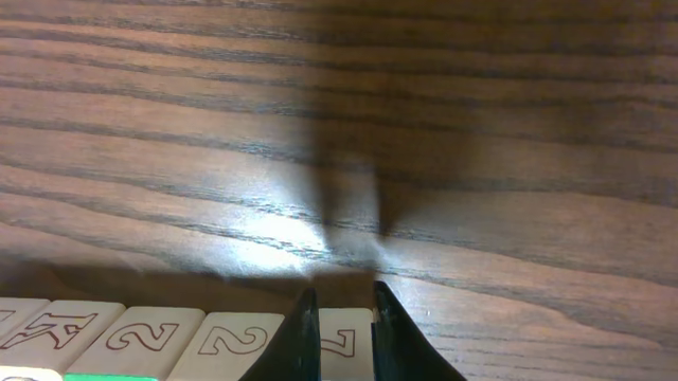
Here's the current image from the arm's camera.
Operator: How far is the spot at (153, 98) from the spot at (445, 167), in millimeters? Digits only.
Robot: 89
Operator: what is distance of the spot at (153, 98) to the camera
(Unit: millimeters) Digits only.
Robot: 102
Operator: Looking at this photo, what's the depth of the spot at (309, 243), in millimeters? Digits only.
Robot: 113
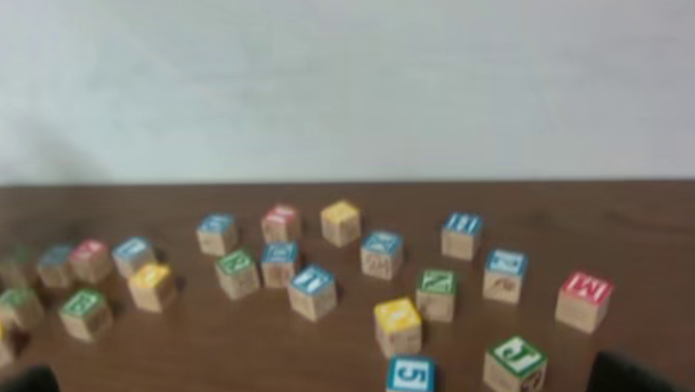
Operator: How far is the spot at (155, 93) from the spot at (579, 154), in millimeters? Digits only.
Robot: 497
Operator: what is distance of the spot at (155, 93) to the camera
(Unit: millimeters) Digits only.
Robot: 621
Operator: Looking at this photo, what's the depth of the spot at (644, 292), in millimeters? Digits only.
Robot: 451
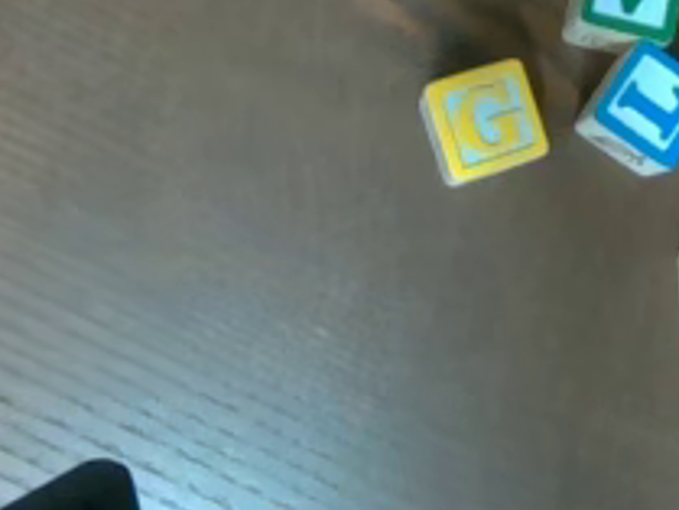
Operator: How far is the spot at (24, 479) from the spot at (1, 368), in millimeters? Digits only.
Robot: 33
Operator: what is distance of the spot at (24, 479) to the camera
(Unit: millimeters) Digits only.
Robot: 343
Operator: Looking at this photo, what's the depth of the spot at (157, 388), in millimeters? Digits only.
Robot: 342
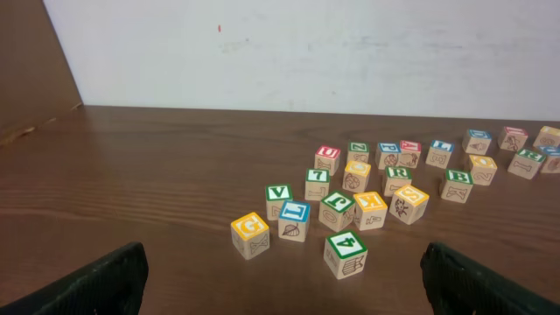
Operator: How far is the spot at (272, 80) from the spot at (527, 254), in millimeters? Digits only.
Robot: 484
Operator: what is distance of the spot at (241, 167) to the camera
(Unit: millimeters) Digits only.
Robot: 437
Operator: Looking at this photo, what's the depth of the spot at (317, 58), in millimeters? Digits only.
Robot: 561
